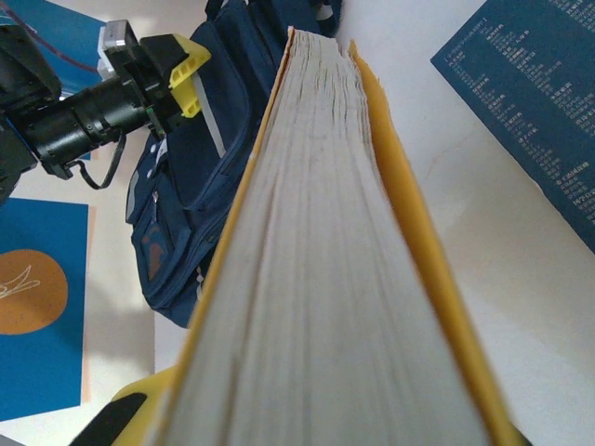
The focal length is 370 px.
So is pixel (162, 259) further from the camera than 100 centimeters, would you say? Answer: no
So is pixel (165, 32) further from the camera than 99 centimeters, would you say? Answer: no
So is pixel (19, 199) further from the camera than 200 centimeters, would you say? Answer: no
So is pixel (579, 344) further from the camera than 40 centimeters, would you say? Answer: no
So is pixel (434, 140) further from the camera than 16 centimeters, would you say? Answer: yes
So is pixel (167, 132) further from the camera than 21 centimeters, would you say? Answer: yes
